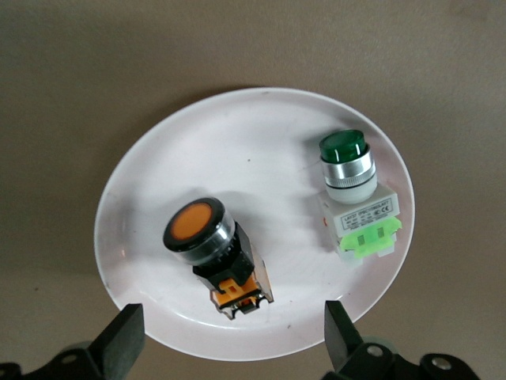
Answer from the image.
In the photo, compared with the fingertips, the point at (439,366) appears lower.
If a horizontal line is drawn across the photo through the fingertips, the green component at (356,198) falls above it.
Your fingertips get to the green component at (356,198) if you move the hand 63 millimetres right, 60 millimetres up and 3 millimetres forward.
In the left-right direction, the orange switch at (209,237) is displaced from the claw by 12 millimetres left.
